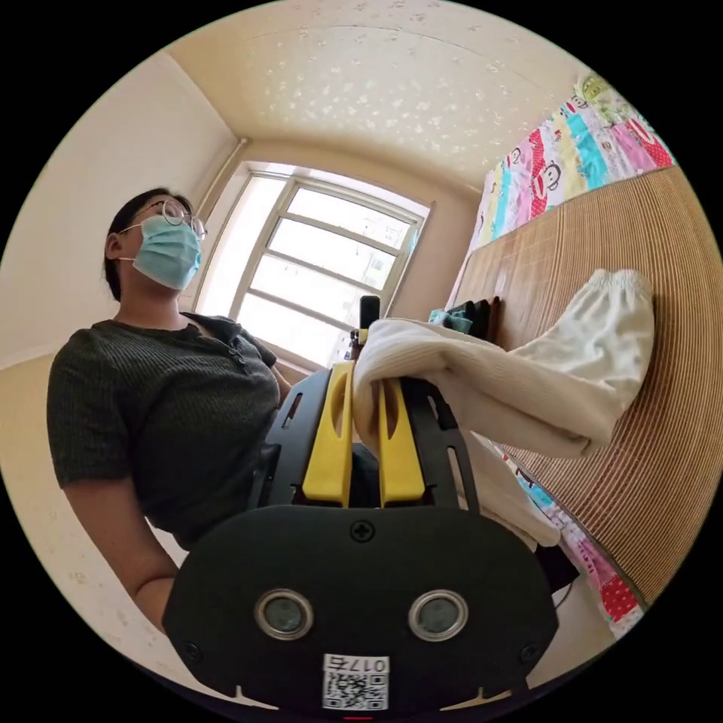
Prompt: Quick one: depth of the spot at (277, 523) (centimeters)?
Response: about 4.5 cm

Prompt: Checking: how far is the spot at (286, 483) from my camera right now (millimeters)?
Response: about 61 mm

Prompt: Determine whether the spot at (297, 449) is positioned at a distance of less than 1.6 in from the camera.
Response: no

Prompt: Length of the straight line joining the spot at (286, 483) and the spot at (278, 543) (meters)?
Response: about 0.022 m

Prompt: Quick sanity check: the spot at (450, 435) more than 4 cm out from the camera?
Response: yes

